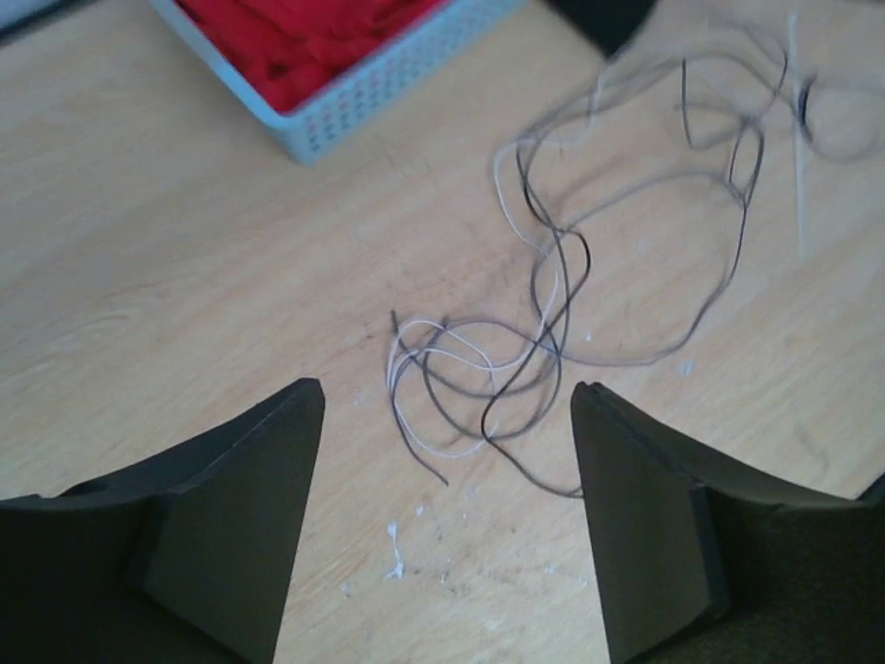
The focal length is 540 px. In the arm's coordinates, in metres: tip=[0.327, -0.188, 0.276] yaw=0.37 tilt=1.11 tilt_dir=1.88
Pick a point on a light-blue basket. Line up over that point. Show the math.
Light-blue basket: pixel (342, 107)
Spot straight below the gripper: (397, 437)
Gap right in the image ≈ -0.045 m
Gap up in the image ≈ 0.234 m
Image right, in the arm's axes = (cos(yaw), sin(yaw)) = (cos(0.37), sin(0.37)) = (0.932, 0.362)
Image up, in the arm's axes = (-sin(yaw), cos(yaw)) = (-0.362, 0.932)
Move = gap right × image right + gap up × image up = -0.045 × (0.932, 0.362) + 0.234 × (-0.362, 0.932) = (-0.127, 0.202) m
Target = tip + move = (0.327, -0.188) + (-0.127, 0.202) = (0.200, 0.014) m
Length of the move = √((-0.127)² + 0.202²) = 0.239 m
Lined up to begin with (within 0.02 m)? 0.239 ≥ 0.02, so no
